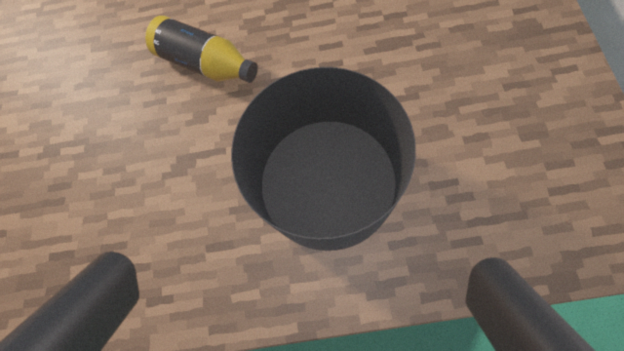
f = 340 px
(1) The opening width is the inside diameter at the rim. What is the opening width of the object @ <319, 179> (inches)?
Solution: 7.0 in
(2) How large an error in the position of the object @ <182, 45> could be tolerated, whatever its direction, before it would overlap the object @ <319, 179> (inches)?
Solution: 3.6 in
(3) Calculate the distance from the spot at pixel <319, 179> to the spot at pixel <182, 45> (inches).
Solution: 10.6 in
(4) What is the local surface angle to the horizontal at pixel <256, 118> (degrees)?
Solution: 90°
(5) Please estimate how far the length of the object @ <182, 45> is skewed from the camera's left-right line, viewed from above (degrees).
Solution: 27°
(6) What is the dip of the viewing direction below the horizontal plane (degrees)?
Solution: 71°
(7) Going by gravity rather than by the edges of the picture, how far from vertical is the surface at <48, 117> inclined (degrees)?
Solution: 90°
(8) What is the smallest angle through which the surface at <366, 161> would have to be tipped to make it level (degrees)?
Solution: 0°
